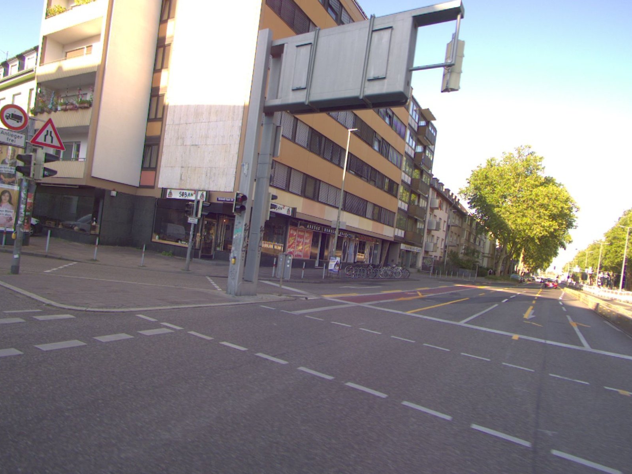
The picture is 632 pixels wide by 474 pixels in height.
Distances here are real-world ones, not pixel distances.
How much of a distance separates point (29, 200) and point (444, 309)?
1791 centimetres

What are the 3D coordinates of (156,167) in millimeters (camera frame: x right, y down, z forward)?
(-9124, -3809, 22044)

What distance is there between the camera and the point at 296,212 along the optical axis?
77.5ft

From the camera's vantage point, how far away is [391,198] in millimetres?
37963

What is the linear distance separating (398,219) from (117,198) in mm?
27598

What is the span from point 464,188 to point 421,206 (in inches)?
1070

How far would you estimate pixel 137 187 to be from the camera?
74.4 feet

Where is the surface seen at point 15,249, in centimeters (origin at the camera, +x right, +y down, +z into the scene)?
(-1260, 50, 1590)

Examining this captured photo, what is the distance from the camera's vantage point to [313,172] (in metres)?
25.0

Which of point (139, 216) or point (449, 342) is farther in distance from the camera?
point (139, 216)

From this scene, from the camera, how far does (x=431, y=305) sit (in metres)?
15.9

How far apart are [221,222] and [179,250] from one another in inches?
110

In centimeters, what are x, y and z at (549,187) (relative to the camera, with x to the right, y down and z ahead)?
(3661, -750, 6290)

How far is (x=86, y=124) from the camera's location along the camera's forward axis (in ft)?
67.1

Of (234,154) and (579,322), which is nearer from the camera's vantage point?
(579,322)

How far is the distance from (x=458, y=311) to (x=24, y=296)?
534 inches

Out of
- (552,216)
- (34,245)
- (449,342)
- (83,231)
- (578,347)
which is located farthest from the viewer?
(552,216)

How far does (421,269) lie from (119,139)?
38.6 m

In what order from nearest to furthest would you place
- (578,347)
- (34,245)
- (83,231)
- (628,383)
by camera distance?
(628,383) < (578,347) < (34,245) < (83,231)

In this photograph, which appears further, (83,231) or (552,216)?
(552,216)

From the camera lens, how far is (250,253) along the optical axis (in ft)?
37.4

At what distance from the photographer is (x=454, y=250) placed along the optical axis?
69118 mm

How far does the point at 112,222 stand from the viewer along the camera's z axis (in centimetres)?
2167
